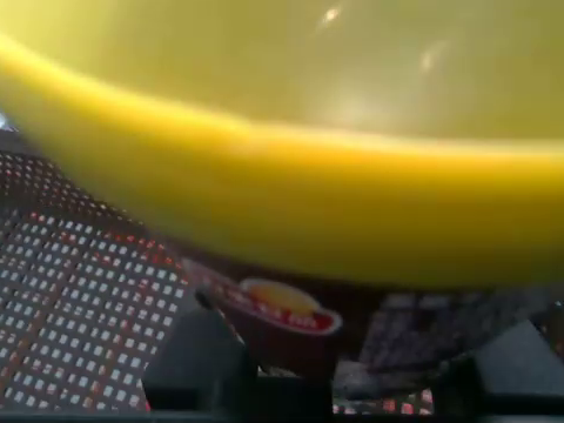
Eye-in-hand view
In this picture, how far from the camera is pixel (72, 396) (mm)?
Estimated at 273 mm.
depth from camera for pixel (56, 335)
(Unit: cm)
The camera is 29.6 cm from pixel (56, 335).
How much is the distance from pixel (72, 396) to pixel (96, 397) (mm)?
About 19 mm apart.
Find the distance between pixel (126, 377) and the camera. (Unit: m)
About 0.271 m.
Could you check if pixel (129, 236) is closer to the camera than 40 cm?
yes
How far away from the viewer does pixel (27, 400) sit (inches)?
Estimated at 11.0 in.
